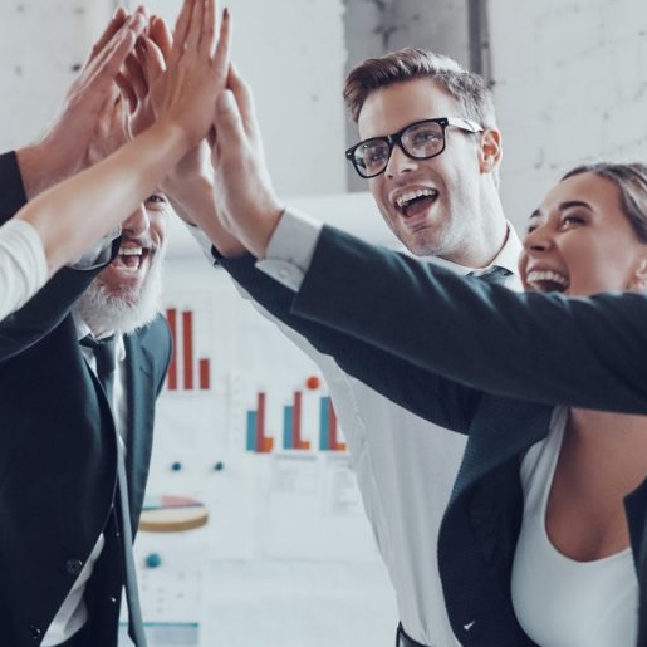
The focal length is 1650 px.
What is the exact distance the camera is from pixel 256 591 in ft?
11.3

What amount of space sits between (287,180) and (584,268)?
168 cm

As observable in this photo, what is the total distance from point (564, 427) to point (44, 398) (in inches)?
34.3

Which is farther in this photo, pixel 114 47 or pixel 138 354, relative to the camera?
pixel 138 354

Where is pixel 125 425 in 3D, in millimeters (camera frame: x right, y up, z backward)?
(-333, -171, -2766)

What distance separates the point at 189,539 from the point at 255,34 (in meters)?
1.15

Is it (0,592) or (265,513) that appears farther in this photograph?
(265,513)

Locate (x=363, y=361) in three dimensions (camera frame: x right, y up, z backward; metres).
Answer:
(0.05, -0.04, -1.94)

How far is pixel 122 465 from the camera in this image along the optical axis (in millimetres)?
2578

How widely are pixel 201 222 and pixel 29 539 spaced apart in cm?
70

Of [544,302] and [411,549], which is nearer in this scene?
[544,302]

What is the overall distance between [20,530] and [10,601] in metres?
0.11

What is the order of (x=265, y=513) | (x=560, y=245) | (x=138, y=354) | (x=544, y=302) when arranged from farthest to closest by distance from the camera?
(x=265, y=513) > (x=138, y=354) > (x=560, y=245) > (x=544, y=302)

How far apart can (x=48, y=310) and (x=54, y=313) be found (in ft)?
0.04

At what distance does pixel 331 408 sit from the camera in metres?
3.49

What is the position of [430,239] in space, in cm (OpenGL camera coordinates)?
(17, 13, -259)

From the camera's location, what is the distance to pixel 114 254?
105 inches

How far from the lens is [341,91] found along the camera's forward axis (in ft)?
12.6

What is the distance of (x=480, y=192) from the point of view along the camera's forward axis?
2.63 metres

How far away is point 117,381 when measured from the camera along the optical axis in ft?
9.15

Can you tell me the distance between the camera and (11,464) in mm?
2477

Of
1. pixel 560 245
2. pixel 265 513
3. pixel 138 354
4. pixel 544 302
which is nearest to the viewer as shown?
pixel 544 302

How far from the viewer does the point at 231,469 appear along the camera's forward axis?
3.46 meters
